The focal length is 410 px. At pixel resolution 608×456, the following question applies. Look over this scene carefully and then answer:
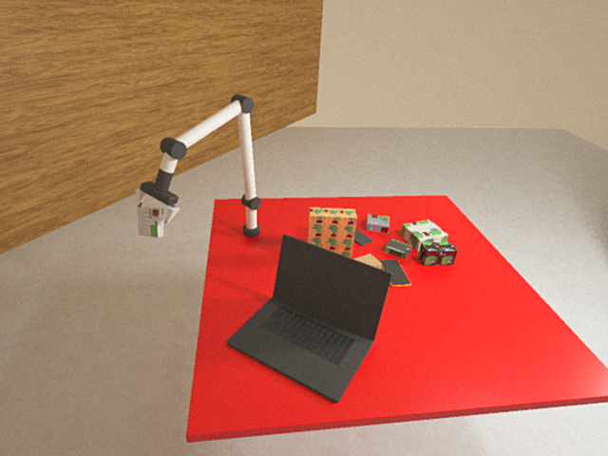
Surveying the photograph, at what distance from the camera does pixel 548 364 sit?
3.821ft

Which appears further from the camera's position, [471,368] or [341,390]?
[471,368]

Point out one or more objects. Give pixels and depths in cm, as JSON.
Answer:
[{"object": "box", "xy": [377, 223], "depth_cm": 173.2}, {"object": "laptop", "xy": [316, 317], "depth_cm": 126.3}, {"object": "phone", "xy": [397, 273], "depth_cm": 148.4}]

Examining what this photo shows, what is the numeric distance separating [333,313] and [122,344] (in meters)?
1.63

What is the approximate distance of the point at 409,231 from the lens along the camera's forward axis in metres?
1.66

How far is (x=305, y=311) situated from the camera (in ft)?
4.22

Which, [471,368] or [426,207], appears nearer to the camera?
[471,368]

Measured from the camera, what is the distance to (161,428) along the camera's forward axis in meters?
1.92

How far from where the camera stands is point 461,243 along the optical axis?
1.69m

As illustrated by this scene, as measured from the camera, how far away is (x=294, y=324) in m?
1.23

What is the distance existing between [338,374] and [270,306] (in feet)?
1.06

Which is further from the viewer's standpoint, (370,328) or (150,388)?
(150,388)

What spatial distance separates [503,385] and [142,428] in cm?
162.0

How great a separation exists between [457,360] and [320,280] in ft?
1.48

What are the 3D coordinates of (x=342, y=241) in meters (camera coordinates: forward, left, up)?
(1.463, -0.139, -0.050)

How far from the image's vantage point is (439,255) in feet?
5.00

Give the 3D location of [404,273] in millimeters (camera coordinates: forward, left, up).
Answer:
(1486, -367, -165)

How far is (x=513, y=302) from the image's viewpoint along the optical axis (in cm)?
138.8
